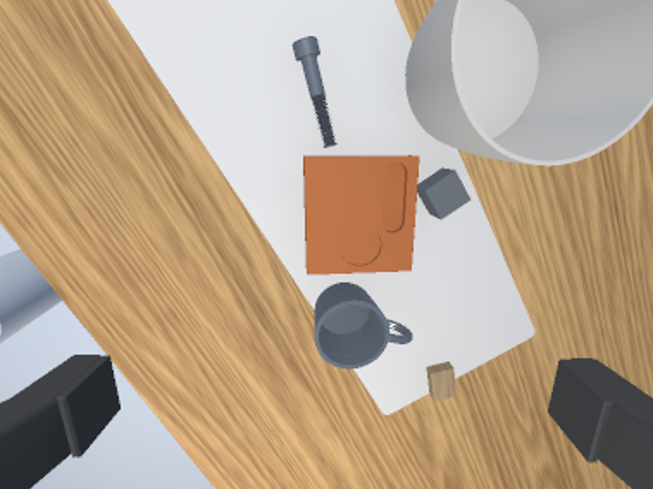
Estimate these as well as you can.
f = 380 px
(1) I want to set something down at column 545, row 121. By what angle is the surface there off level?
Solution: Approx. 84 deg
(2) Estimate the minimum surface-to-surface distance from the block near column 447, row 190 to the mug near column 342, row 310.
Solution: Approx. 115 millimeters
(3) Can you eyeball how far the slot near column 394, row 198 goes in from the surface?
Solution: Approx. 10 millimeters
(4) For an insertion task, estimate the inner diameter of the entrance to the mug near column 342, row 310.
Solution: Approx. 73 millimeters
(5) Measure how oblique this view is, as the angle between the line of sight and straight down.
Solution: Approx. 15 deg
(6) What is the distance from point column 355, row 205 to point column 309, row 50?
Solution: Approx. 152 millimeters
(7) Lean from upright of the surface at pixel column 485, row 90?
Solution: Approx. 90 deg
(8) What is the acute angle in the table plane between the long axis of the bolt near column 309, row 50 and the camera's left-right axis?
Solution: Approx. 75 deg
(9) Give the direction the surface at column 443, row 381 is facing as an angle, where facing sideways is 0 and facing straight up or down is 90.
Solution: Approx. 89 deg
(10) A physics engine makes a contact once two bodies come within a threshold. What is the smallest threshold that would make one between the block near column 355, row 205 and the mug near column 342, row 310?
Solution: Approx. 18 millimeters
